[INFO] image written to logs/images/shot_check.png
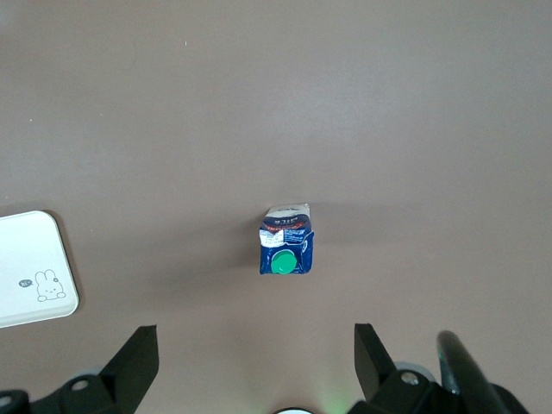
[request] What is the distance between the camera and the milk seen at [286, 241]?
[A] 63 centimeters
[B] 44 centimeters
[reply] B
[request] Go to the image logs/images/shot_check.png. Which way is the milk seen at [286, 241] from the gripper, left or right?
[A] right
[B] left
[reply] A
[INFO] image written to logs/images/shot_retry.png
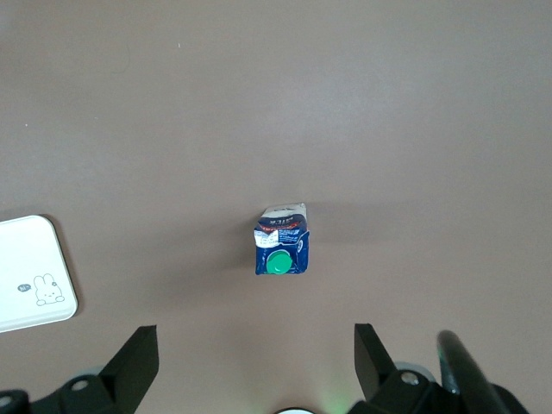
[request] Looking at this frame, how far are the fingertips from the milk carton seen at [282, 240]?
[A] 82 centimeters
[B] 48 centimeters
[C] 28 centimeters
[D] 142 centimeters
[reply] C
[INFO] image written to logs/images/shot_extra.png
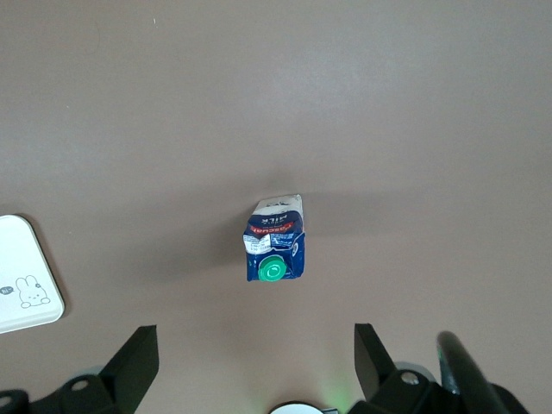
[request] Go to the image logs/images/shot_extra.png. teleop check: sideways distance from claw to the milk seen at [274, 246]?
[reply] 1 centimeter to the right
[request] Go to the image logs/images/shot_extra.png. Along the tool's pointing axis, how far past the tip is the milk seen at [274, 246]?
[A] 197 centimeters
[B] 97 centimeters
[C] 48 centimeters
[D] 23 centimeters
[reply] D
